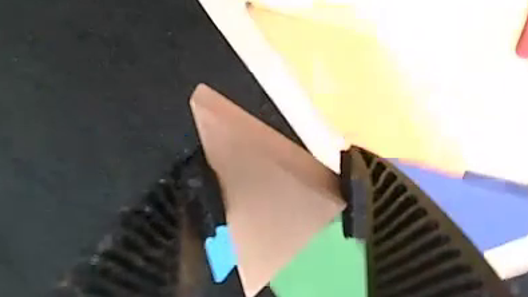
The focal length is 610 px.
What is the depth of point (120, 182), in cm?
20.8
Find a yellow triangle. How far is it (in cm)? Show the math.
Position in the image: (344, 70)
Endpoints: (321, 114), (392, 63)
Apparent span = sqrt((392 - 321)^2 + (114 - 63)^2) = 87 px
Physical span: about 2.7 cm
Distance from the camera = focal length * physical span / apparent span = 610 * 2.7 / 87 = 18.9 cm
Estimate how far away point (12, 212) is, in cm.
22.1
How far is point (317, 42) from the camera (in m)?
0.173
